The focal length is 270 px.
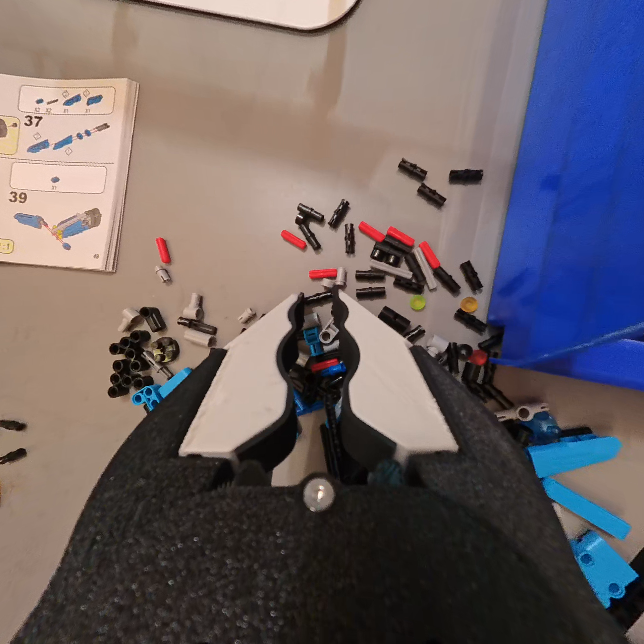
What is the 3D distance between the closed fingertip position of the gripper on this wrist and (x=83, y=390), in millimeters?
167

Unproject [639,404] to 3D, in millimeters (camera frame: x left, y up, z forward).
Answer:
(-155, -40, 131)

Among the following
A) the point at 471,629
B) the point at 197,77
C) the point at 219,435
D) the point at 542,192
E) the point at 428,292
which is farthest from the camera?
the point at 197,77

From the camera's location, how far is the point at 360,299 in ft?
0.50

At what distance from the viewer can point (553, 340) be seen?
78mm

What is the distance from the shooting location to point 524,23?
0.14 metres

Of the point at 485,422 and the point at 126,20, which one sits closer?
the point at 485,422

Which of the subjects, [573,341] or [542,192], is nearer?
[573,341]

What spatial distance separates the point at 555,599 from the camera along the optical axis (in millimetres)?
40

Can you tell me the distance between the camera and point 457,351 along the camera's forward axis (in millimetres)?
140

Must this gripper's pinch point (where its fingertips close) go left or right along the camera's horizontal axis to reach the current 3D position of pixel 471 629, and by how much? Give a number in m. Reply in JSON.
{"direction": "right", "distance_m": 0.021}

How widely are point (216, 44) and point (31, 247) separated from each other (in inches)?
7.09

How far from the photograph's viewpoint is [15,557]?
178mm

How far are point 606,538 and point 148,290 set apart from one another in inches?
11.11

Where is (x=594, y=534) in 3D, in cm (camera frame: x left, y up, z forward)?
(-12.9, -10.0, 12.7)

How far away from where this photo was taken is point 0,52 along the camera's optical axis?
194 millimetres

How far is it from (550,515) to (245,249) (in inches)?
6.52

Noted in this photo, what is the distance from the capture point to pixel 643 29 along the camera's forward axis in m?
0.07

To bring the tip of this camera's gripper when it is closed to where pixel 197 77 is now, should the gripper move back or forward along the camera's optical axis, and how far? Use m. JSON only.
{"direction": "forward", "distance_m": 0.020}

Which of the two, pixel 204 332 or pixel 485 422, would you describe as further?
pixel 204 332

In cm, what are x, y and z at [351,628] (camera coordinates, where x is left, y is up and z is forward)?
(-0.4, -4.2, 3.7)

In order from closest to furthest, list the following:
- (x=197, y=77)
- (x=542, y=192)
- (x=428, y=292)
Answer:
(x=542, y=192) < (x=428, y=292) < (x=197, y=77)

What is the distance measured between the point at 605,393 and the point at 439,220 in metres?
0.12

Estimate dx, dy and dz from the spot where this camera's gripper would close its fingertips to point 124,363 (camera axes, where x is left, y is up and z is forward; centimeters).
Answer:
(12.1, -4.1, 1.4)

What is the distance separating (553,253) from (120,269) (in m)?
0.22

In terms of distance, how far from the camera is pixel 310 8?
15.9cm

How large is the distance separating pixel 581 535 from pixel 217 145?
29.1cm
